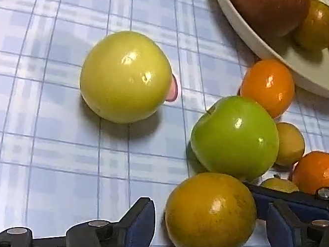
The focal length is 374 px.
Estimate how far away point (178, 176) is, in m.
0.196
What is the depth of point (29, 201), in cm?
15.0
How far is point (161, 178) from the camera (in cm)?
19.1
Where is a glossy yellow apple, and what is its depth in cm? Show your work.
Pixel: (126, 77)
Edge pixels: (97, 115), (154, 42)
Size in pixels = √((154 − 97)² + (115 − 42)²) = 93 px
True size ≈ 4.4 cm
Distance from the camera = focal length × true size ÷ size in pixels = 374 × 4.4 ÷ 93 = 17.7 cm
